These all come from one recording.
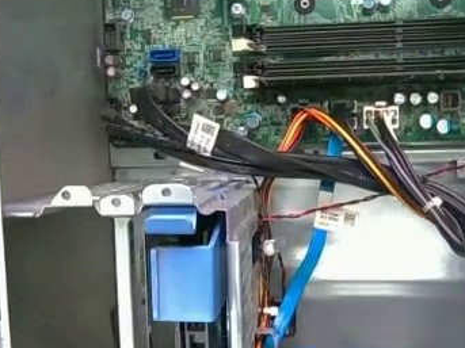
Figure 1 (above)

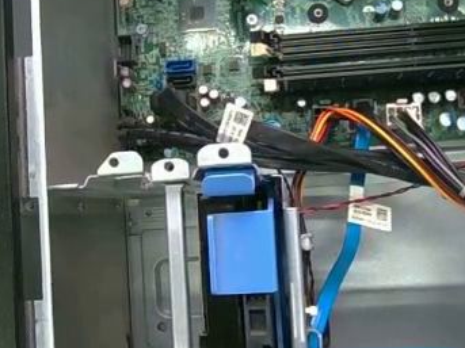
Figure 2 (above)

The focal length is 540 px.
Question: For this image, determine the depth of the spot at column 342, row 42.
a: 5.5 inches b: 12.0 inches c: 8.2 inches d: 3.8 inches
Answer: b: 12.0 inches

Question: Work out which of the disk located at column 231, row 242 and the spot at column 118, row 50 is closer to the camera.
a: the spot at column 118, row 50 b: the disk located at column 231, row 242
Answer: b: the disk located at column 231, row 242

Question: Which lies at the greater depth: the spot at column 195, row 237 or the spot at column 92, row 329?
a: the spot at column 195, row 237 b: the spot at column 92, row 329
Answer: b: the spot at column 92, row 329

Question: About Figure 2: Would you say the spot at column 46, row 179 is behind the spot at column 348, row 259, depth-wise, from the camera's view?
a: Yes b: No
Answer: b: No

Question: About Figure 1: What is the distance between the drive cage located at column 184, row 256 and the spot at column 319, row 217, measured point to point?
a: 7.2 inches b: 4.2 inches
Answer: b: 4.2 inches

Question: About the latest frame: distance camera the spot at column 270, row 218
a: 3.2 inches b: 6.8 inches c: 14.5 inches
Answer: b: 6.8 inches

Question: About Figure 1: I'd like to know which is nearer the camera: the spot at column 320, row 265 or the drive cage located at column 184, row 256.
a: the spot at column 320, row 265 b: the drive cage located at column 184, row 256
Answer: b: the drive cage located at column 184, row 256

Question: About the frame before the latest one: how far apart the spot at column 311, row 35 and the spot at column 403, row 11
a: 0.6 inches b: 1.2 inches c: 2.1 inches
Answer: c: 2.1 inches

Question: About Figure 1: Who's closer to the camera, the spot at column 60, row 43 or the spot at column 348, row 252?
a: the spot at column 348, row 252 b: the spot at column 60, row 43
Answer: b: the spot at column 60, row 43

